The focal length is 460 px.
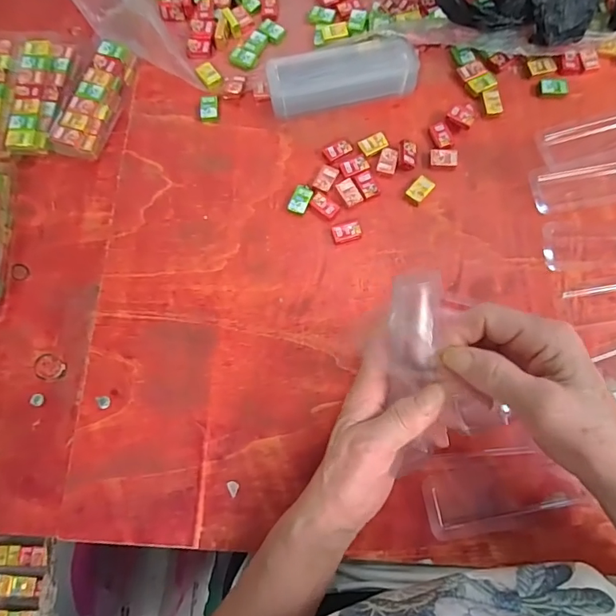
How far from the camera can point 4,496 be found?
1.227 ft

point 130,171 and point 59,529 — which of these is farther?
point 130,171

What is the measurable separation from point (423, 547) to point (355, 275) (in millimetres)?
227

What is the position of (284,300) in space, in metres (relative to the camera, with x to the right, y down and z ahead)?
(-0.021, -0.007, 0.411)

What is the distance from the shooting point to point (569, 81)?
454mm

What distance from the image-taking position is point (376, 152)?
438 mm

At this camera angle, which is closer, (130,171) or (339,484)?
(339,484)

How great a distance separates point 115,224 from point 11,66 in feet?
0.651

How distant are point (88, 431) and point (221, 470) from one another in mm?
117

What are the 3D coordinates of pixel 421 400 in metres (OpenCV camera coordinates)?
(0.069, 0.056, 0.280)

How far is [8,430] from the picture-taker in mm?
391

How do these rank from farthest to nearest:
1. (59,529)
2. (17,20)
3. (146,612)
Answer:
(146,612) > (17,20) > (59,529)

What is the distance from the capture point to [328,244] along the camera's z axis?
0.420 m

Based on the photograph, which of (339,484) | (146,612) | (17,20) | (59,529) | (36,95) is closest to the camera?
(339,484)

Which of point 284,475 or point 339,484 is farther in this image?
point 284,475

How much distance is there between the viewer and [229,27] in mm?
477

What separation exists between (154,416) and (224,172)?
0.234 meters

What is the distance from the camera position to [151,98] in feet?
1.541

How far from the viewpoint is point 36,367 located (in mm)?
402

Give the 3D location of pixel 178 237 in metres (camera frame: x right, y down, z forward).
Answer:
(-0.121, -0.066, 0.428)

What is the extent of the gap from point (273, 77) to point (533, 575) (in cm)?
44.9

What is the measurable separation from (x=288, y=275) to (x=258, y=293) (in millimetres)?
32

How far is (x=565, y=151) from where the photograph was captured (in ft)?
1.414
